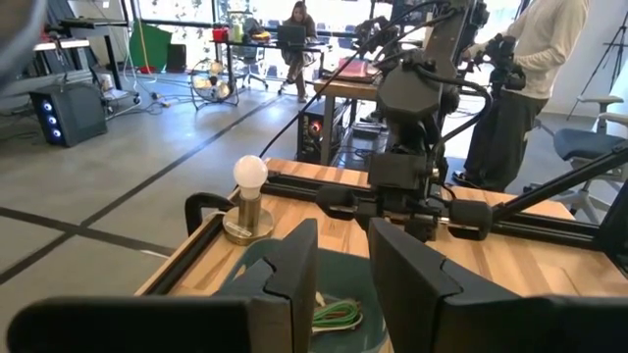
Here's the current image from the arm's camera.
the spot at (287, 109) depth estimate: 4.26 m
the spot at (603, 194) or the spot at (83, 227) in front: the spot at (83, 227)
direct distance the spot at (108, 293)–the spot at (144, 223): 0.58 m
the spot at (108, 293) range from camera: 1.51 m
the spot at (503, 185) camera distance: 2.02 m
